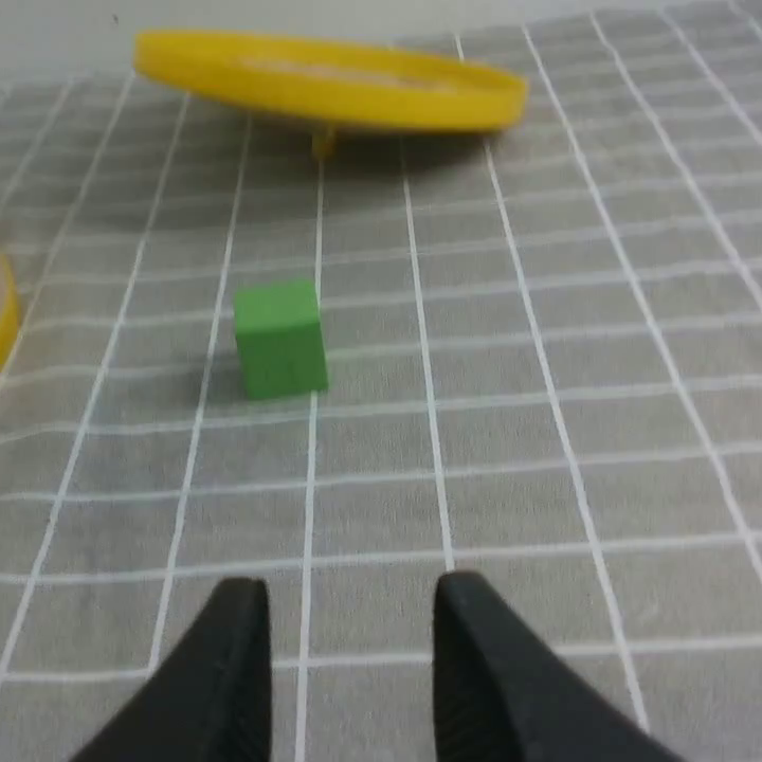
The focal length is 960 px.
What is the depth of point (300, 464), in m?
0.364
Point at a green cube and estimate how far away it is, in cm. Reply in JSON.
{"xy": [280, 345], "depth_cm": 38.2}
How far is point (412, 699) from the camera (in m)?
0.280
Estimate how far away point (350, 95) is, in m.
0.442
